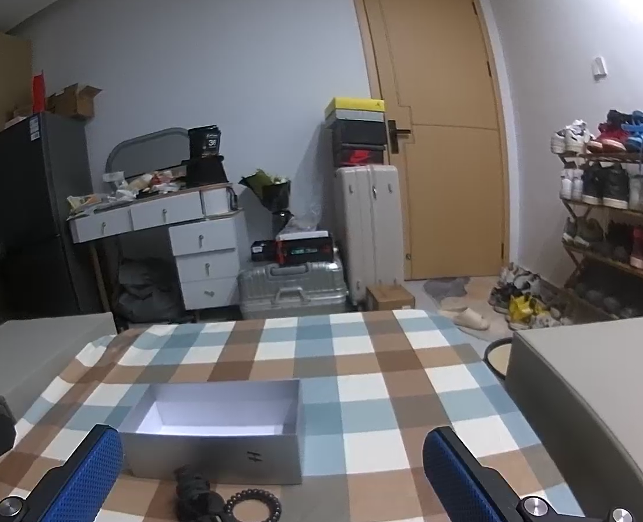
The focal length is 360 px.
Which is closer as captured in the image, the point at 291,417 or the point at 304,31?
the point at 291,417

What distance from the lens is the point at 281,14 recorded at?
1.933 m

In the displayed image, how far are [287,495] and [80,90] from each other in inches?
100.51

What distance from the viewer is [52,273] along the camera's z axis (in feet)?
5.586

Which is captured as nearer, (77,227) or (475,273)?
(77,227)

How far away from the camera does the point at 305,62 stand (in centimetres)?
200.9

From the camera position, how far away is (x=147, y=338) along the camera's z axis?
64.6 cm

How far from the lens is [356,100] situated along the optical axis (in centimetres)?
171.3

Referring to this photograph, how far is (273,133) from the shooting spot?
2104mm

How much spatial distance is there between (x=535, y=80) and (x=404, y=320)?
2056 millimetres

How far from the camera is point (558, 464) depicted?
0.294 m

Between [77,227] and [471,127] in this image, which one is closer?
[77,227]

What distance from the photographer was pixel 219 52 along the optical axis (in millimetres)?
1961

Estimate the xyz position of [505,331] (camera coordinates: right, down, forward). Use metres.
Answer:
(0.862, 0.290, 1.496)

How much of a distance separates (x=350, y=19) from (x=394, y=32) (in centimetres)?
29.1

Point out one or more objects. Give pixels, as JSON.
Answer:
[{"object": "shoe rack", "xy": [627, 211]}, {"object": "black coil hair tie", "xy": [254, 510]}]

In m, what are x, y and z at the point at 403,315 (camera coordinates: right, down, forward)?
(0.162, 0.103, 0.690)
